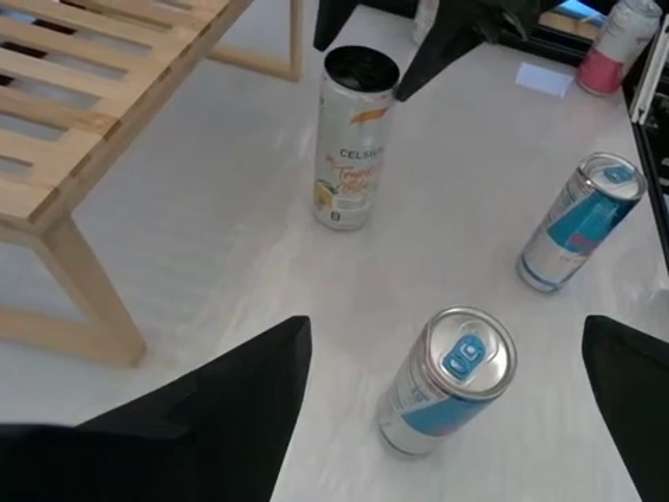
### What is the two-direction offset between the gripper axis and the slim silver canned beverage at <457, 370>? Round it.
Right 2 centimeters, down 7 centimeters

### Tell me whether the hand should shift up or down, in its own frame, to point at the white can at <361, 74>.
Up

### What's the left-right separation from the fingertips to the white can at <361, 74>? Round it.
Left 4 centimeters

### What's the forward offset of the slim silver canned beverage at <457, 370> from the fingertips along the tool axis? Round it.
About 9 centimeters

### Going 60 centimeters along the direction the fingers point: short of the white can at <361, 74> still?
Nope

